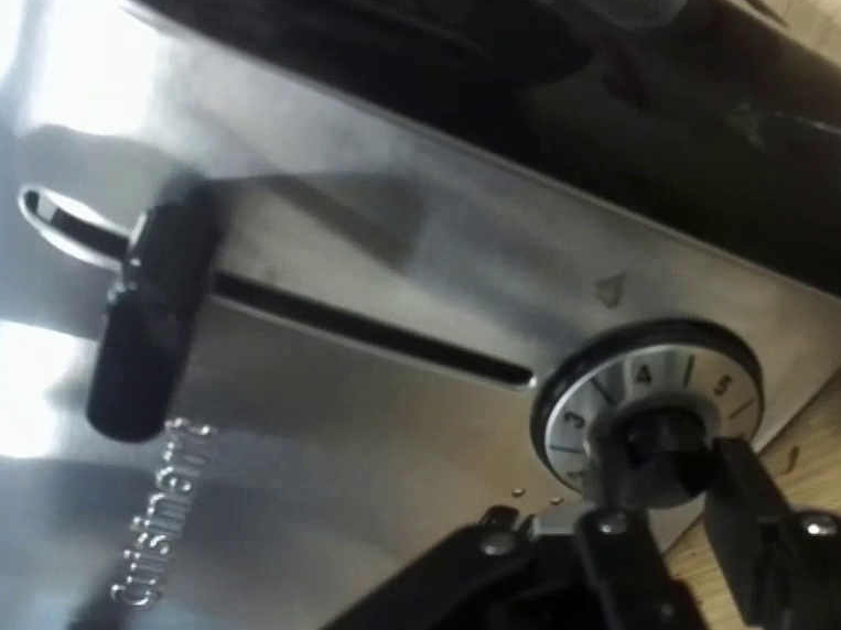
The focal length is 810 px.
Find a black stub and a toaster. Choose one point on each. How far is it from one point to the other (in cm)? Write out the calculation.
Black stub: at (163, 277), depth ≈ 11.3 cm
Toaster: at (403, 229), depth ≈ 13.4 cm
Gap across the image ≈ 3.2 cm
Depth gap = 13.4 - 11.3 = 2.1 cm
Straight-line distance = √(gap across the image² + depth gap²) = √(3.2² + 2.1²) = 3.8 cm
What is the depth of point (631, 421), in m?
0.161
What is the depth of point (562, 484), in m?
0.183
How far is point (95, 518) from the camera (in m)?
0.172
